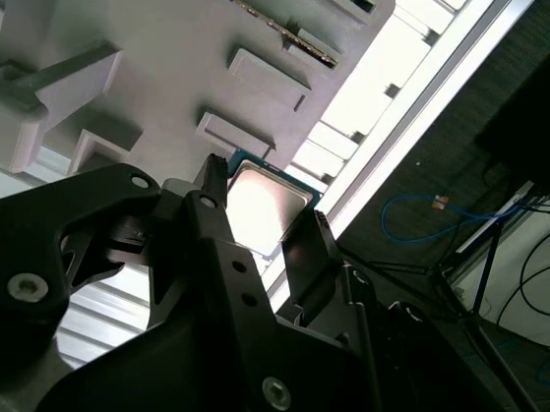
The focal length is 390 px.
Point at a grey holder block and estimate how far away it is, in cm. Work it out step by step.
Location: (247, 67)
Opposite edges: (233, 59), (303, 101)
Size in pixels = √((303 - 233)² + (101 - 59)²) = 82 px
Actual size ≈ 5.5 cm
Depth = focal length × actual size / size in pixels = 390 × 5.5 / 82 = 26.2 cm
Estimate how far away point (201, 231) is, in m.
0.097
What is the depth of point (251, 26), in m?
0.251
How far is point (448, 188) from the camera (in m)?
1.255
